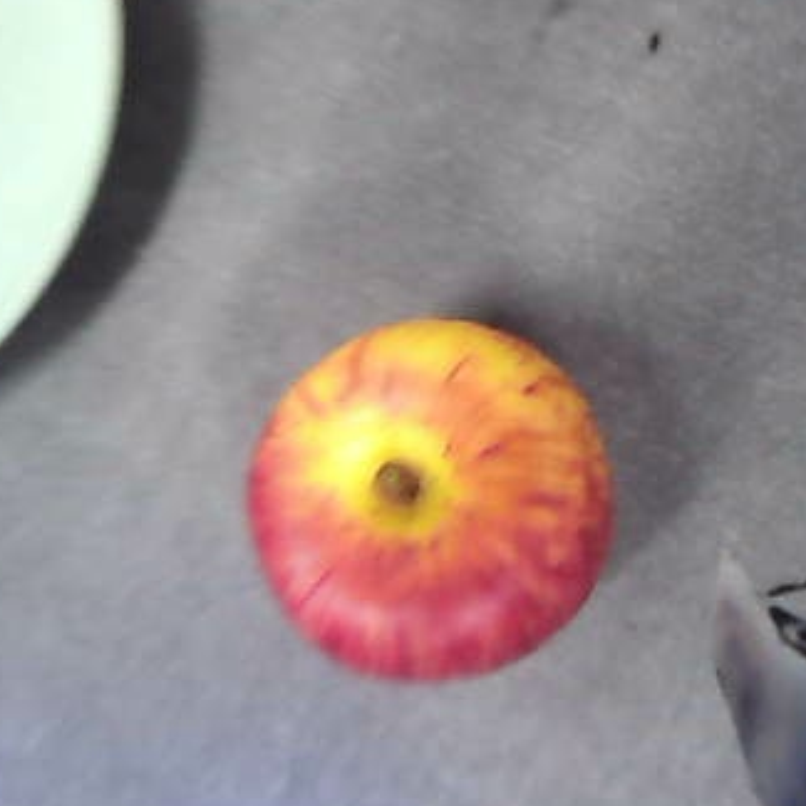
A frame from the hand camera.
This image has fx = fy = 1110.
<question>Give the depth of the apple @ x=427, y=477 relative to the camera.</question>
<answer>around 21 cm</answer>
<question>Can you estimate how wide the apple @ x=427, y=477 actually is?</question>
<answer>around 7 cm</answer>
